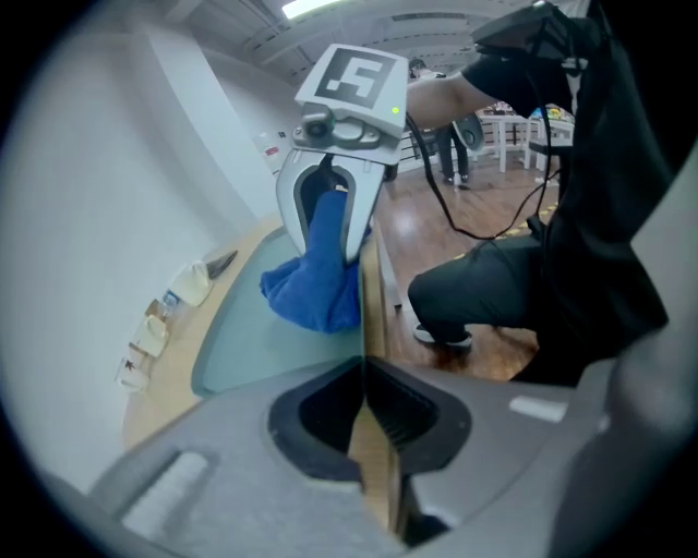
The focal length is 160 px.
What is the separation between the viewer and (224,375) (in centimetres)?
15.1

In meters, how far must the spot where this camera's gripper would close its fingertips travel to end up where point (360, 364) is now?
0.01

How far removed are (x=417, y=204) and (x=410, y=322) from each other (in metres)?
1.37

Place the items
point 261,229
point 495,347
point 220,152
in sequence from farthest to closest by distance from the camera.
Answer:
point 220,152, point 495,347, point 261,229

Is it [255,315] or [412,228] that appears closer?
[255,315]

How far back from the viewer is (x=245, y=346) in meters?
0.17

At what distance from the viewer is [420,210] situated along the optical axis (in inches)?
60.52

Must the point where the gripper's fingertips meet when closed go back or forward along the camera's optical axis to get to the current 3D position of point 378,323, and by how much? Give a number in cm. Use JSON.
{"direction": "forward", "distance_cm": 2.1}

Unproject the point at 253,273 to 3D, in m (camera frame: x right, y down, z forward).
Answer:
(-0.189, -0.006, 0.280)

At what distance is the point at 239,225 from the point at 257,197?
226 mm

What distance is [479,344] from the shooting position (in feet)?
2.07

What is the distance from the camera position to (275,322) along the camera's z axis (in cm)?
17.6

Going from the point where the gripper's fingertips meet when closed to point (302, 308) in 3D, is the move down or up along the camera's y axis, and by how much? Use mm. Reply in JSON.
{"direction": "up", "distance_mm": 30}

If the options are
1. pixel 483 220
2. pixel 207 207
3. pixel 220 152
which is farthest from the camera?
pixel 483 220

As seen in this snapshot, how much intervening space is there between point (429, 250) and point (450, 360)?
2.565 feet

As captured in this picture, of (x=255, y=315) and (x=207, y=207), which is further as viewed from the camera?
(x=207, y=207)

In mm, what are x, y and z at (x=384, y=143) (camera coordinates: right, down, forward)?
(27, -118, 120)

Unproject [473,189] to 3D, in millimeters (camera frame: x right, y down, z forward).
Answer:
(1379, -1005, 1499)

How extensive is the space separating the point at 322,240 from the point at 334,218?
0.088 feet

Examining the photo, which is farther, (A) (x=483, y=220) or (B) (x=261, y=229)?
(A) (x=483, y=220)

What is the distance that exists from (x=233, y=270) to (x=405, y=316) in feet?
2.71

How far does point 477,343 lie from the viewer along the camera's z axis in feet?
2.10

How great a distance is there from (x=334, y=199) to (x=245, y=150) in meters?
1.34

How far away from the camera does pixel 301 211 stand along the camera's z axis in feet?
0.46

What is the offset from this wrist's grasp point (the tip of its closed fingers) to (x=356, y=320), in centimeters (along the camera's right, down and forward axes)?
(-0.6, -1.8, 1.6)

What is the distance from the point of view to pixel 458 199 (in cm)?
145.2

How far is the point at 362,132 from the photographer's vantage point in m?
0.11
